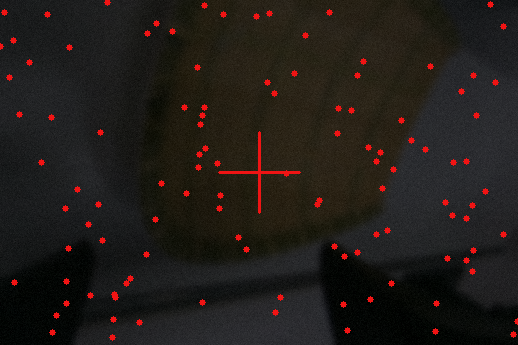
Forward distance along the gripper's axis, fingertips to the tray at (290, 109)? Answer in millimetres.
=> 97 millimetres
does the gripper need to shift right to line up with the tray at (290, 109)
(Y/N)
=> Y
